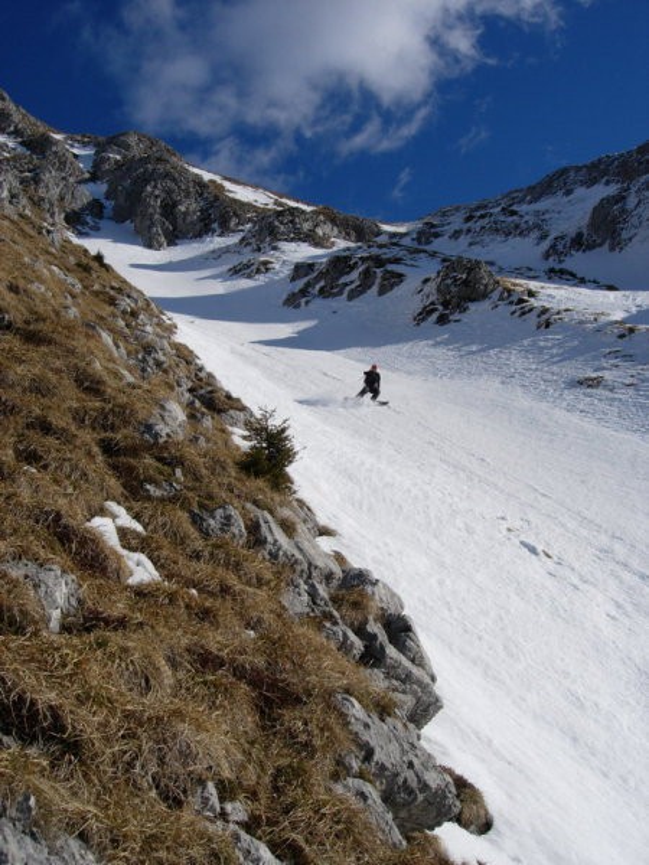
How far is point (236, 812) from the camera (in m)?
4.227
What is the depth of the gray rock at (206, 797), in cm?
409.8
